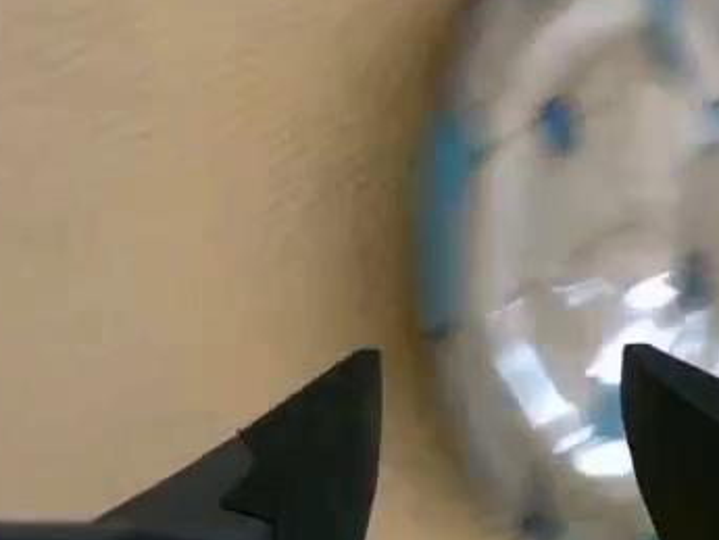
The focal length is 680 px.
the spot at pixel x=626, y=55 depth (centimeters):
21
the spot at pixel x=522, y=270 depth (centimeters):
19
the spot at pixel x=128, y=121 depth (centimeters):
14
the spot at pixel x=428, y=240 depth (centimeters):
18
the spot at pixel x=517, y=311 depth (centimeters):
19
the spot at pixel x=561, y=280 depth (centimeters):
20
